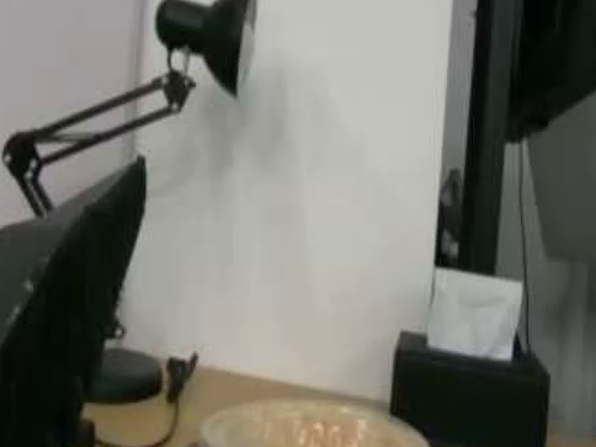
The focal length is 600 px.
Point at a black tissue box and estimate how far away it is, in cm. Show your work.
Position in the image: (474, 406)
Edges: (391, 387), (547, 413)
Span in the image = √((547 − 391)² + (413 − 387)²) = 158 px
Physical span ≈ 19.6 cm
Depth = focal length × physical span / span in the image = 600 × 19.6 / 158 = 74.4 cm
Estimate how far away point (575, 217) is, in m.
2.032
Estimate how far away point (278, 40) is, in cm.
99.8
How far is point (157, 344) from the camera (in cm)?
102.1
